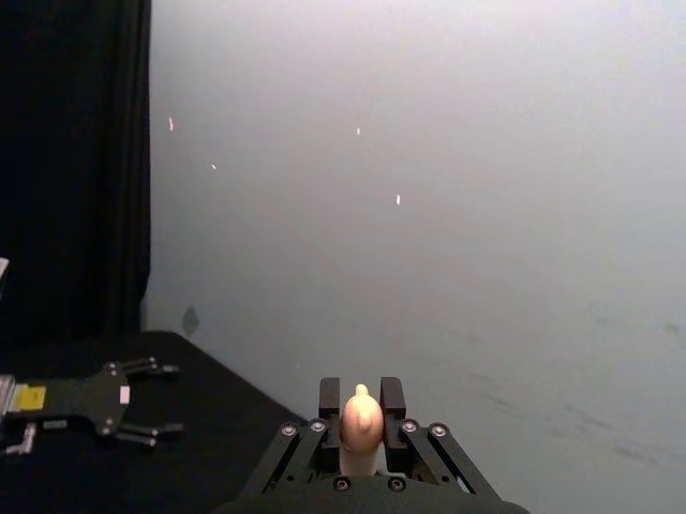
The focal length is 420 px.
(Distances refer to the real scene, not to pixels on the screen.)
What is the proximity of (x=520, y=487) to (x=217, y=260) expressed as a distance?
0.605 meters

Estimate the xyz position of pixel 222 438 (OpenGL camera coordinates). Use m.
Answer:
(-0.166, -0.254, -0.587)

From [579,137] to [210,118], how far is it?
636mm

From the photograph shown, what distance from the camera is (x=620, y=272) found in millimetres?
374

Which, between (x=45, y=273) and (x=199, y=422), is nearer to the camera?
(x=199, y=422)

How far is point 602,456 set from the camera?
39.0 cm

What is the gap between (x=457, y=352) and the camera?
1.588 ft

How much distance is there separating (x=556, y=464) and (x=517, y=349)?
0.117m

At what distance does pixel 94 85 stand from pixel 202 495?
846 millimetres

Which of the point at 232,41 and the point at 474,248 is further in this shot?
the point at 232,41

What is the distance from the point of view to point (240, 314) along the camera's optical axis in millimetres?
760

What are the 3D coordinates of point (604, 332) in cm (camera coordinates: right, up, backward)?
(24.1, -6.9, -38.4)

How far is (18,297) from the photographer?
870 mm

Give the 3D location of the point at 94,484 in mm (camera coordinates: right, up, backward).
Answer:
(-279, -258, -474)

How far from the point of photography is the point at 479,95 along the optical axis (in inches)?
17.74

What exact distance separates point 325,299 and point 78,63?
0.741 m

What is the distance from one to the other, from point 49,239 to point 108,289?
6.18 inches

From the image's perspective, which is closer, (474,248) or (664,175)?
(664,175)

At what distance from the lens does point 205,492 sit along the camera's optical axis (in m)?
0.488

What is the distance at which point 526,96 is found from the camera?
41.9 centimetres

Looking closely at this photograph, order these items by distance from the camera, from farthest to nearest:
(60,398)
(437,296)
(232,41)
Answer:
1. (232,41)
2. (437,296)
3. (60,398)

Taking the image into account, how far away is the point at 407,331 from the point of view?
0.527 metres

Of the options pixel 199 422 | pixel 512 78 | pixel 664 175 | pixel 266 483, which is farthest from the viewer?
pixel 199 422
